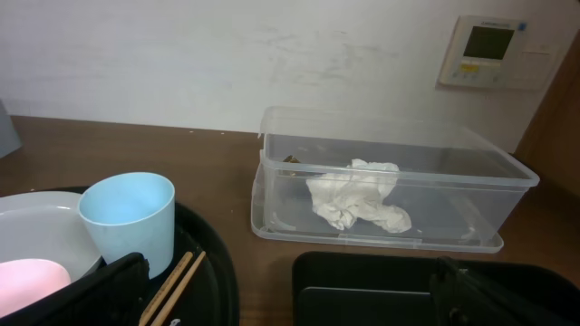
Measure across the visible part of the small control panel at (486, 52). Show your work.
Physical size ≈ 14.4 cm
Opposite edges: (447, 49), (519, 55)
Size in pixels = sqrt((519 - 447)^2 + (55 - 49)^2) = 72 px
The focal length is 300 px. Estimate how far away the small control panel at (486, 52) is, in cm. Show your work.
Depth = focal length * physical size / size in pixels = 300 * 14.4 / 72 = 60.0 cm
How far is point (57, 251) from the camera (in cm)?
30.0
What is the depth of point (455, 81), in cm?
58.4
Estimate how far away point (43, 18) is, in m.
0.51
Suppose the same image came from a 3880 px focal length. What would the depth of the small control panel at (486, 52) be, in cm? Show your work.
Depth = focal length * physical size / size in pixels = 3880 * 14.4 / 72 = 776.0 cm
